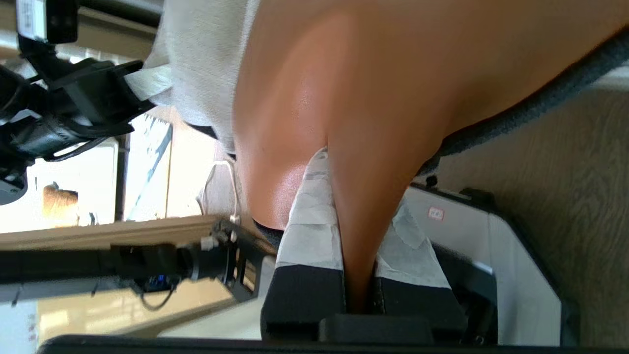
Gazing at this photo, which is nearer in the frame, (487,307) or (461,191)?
(487,307)

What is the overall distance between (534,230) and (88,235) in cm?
149.9

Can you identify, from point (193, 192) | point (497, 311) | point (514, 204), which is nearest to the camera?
point (497, 311)

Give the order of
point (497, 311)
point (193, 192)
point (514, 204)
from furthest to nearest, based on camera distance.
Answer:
point (193, 192) > point (514, 204) > point (497, 311)

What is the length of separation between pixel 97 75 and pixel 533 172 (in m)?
0.789

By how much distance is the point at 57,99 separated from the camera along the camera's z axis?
0.322 m

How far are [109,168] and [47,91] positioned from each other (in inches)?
119.52

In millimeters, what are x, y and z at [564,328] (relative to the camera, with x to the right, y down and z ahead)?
(372, 226, 470)

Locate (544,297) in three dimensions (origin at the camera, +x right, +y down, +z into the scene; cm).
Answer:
(34.9, 18.3, 47.9)

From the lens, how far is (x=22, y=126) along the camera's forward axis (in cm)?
33.7

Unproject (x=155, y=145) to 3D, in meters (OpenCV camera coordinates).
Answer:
(-1.253, -0.246, 2.456)

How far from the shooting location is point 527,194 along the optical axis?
0.695 meters

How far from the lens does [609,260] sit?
1.968 feet

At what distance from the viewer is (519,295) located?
50.0 centimetres

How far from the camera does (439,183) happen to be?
33.05 inches

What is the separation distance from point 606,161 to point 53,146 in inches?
34.79

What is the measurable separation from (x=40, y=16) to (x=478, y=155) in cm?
81.3

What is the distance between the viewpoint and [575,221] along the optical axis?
2.080ft

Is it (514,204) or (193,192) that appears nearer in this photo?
(514,204)

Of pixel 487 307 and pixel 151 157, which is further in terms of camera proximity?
pixel 151 157

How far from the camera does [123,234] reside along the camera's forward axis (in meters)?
1.316

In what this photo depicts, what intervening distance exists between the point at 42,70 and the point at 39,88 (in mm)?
24

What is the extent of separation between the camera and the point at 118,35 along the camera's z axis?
2.053 ft
